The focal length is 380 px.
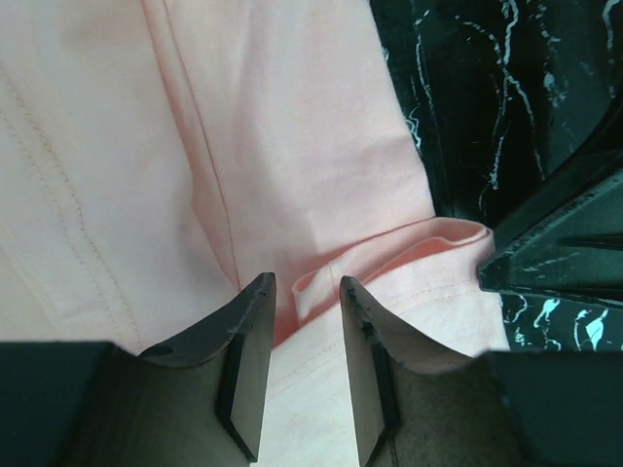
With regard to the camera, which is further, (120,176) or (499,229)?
(499,229)

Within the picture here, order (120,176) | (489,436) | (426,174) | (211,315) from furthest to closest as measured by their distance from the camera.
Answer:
(426,174) > (120,176) > (211,315) > (489,436)

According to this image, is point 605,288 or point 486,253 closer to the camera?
point 605,288

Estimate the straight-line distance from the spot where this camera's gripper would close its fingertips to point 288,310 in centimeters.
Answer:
2.4

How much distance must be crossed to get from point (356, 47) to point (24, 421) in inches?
6.29

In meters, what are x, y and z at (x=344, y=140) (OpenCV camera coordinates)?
(0.013, -0.041, 0.161)

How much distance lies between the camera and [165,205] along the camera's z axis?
0.14 metres

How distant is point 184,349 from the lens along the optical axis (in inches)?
3.02

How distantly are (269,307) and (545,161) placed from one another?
0.17 meters

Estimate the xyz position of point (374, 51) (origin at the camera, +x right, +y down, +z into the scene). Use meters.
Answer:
(0.025, -0.077, 0.156)

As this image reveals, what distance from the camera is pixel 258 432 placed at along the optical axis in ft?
0.39

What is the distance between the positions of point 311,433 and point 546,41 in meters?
0.23

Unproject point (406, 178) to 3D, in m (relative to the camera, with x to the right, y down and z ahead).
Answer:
(0.041, -0.026, 0.167)

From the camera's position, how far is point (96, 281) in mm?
140

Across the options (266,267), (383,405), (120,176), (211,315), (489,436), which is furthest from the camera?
(266,267)

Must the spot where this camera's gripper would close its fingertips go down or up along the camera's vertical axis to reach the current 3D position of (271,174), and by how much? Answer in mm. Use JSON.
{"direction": "up", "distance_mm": 45}

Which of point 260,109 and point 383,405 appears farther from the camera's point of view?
point 260,109

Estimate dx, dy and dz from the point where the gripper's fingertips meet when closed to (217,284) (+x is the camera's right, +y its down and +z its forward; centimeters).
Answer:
(-3.6, 0.0, 0.3)

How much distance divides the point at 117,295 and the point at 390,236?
0.381ft

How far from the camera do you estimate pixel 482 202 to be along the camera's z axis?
0.20 meters

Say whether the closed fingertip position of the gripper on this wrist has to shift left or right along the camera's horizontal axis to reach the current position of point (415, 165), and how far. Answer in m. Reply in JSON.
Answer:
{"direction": "right", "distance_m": 0.047}

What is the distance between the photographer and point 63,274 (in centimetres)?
13.8

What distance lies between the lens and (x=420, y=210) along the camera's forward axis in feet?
0.57

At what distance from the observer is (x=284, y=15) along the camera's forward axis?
143 mm

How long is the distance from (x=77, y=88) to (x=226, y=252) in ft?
0.26

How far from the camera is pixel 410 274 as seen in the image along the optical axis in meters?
0.17
